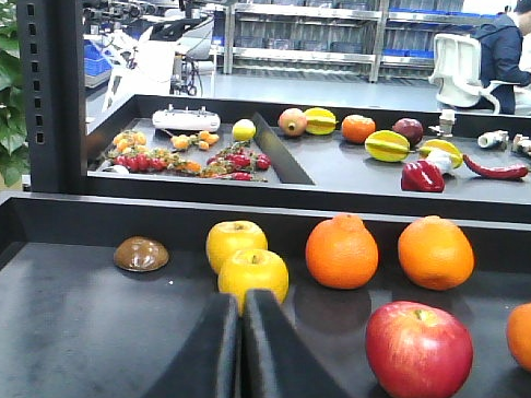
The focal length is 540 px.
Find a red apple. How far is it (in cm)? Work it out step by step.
Pixel: (420, 351)
Edges: (366, 353), (472, 353)
Span in pixels = 472 − 366 = 106 px
Real span ≈ 9.6 cm
Distance from the camera = focal length × real span ÷ span in pixels = 540 × 9.6 ÷ 106 = 48.9 cm
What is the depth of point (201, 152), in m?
1.31
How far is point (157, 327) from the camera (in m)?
0.60
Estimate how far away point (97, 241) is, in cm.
78.6
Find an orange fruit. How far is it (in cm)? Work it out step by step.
Pixel: (342, 254)
Edges: (324, 220), (357, 287)
Span in pixels = √((357 − 324)² + (287 − 220)²) = 75 px
Real span ≈ 9.7 cm
Distance from the camera = focal length × real span ÷ span in pixels = 540 × 9.7 ÷ 75 = 69.8 cm
